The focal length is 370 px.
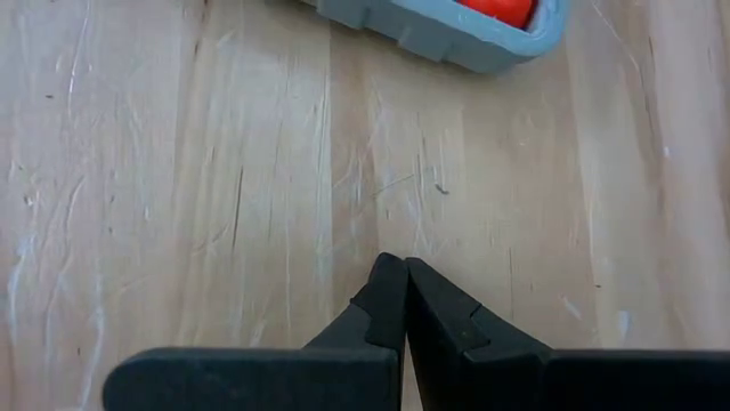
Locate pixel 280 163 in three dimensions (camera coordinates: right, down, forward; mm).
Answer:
(-25, -13, 103)

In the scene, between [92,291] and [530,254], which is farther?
[530,254]

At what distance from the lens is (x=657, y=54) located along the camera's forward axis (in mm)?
142

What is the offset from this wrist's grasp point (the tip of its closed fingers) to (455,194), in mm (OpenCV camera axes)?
(17, -24, 3)

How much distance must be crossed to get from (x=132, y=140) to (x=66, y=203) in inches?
0.87

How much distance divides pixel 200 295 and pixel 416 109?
3.19 inches

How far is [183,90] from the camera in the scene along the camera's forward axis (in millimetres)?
101

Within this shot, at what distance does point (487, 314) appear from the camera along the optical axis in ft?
0.229

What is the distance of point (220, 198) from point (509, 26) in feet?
0.295

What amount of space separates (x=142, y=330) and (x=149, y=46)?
0.249ft

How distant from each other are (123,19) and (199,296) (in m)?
0.079

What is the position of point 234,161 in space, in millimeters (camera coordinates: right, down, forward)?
(-37, -13, 101)

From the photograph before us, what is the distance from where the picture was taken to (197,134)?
100mm

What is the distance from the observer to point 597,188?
0.123 m

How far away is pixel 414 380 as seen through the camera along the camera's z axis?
10.1cm

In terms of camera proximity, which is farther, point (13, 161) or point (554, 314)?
point (554, 314)

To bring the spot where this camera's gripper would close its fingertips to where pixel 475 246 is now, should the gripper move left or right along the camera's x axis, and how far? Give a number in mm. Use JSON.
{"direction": "right", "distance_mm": 22}

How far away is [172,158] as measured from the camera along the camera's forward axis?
98 mm

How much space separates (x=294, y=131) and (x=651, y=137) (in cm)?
12.7

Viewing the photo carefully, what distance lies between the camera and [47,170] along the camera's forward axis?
3.62 inches

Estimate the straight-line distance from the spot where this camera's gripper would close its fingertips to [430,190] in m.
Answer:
0.026

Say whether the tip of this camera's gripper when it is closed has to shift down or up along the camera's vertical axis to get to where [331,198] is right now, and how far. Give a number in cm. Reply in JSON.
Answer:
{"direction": "up", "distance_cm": 2.2}

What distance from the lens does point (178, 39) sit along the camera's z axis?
4.04 inches

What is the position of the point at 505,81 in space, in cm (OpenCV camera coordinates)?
(4.5, -4.2, 12.1)
